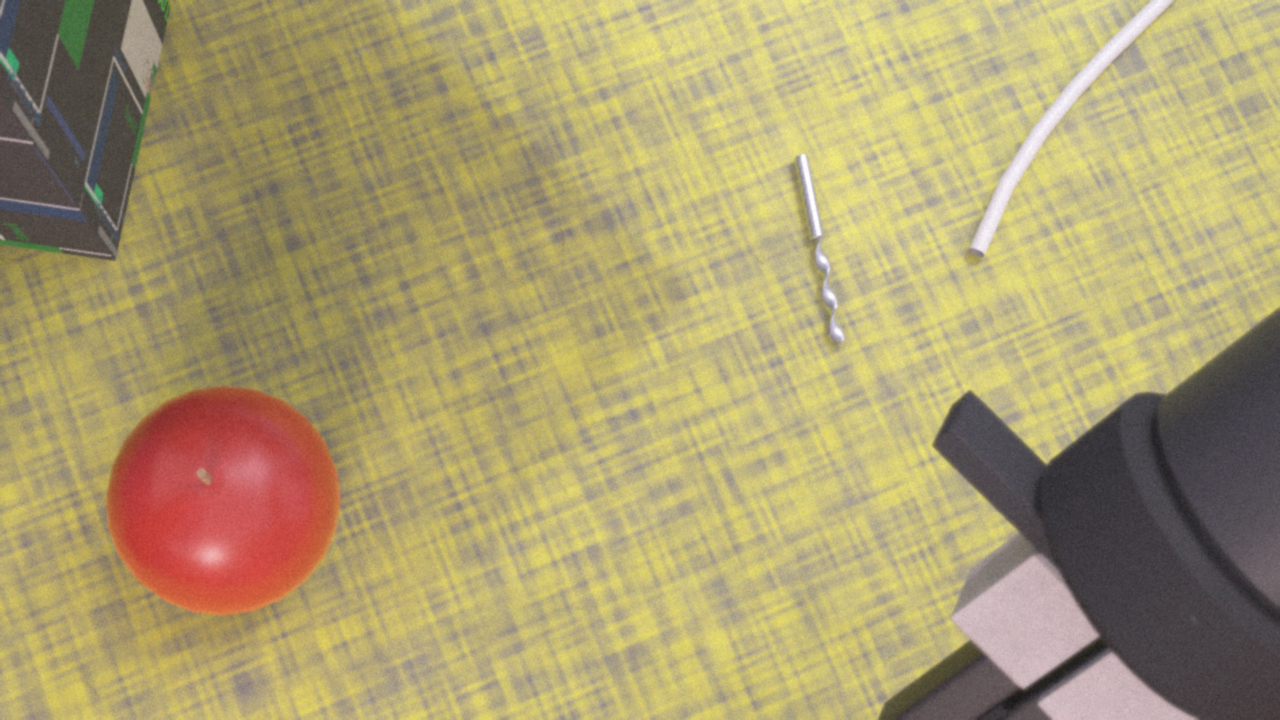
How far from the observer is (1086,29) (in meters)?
0.600

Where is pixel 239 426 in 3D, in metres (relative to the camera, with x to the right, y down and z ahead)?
(-0.111, 0.018, 0.487)

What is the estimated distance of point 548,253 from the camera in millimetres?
565

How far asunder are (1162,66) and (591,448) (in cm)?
23.7

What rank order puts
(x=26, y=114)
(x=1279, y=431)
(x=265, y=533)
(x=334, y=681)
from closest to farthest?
(x=1279, y=431) < (x=26, y=114) < (x=265, y=533) < (x=334, y=681)

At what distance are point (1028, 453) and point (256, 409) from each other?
0.766 ft

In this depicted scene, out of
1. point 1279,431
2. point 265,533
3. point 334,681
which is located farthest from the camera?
point 334,681

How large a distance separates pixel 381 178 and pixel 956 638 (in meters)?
0.233

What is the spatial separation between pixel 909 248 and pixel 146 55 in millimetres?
252

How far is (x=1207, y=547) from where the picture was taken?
0.313 metres

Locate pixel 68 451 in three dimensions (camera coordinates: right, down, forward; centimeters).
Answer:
(-17.5, 2.8, 53.8)

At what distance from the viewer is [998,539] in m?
0.553

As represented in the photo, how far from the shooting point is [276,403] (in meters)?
0.502

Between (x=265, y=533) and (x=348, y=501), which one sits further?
(x=348, y=501)

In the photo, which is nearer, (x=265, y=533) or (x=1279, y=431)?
(x=1279, y=431)

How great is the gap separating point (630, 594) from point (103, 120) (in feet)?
0.696

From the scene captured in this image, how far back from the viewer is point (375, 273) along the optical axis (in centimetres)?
56.0

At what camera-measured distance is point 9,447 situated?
21.14 inches

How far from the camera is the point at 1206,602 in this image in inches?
12.16

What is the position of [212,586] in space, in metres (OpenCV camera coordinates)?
(-0.118, 0.062, 0.483)

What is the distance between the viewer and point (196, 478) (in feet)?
1.569

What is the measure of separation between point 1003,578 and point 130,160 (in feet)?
1.080
